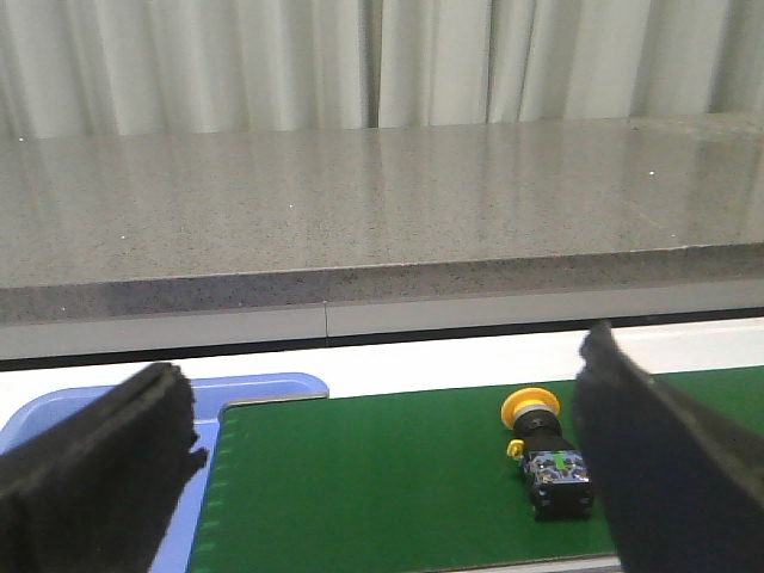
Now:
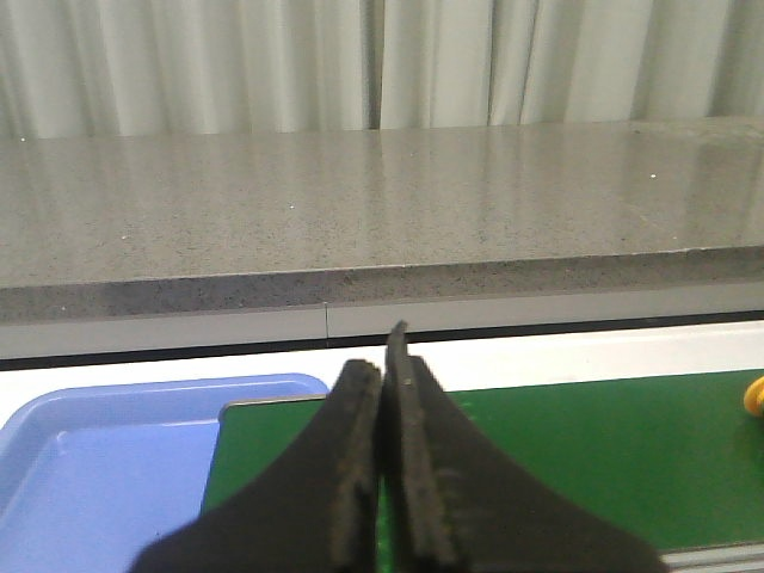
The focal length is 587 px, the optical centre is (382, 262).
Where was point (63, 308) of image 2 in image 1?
[63, 308]
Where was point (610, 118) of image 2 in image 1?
[609, 116]
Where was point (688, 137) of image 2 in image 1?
[687, 134]
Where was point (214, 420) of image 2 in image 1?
[213, 420]
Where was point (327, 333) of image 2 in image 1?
[327, 332]
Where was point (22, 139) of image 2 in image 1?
[20, 139]
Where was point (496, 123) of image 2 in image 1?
[494, 121]
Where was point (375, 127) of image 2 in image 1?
[373, 125]
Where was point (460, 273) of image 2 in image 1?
[459, 272]
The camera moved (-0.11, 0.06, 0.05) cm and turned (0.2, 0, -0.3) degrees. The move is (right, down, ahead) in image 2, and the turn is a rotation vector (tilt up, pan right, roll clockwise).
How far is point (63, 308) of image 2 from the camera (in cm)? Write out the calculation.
Same point in image 1: (63, 308)
Lens distortion: small
Corrected for the turn = (63, 308) rotated by (-0.2, 0, 0.3) degrees = (63, 308)
Disparity in x = 63 - 63 = 0 px, too small to triangulate
Depth by eye ≈ 57.4 cm
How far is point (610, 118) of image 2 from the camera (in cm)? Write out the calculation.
Same point in image 1: (609, 116)
Lens distortion: small
Corrected for the turn = (609, 116) rotated by (-0.2, 0, 0.3) degrees = (610, 119)
Disparity in y = 119 - 118 = 1 px, too small to triangulate
Depth by eye ≈ 119.1 cm
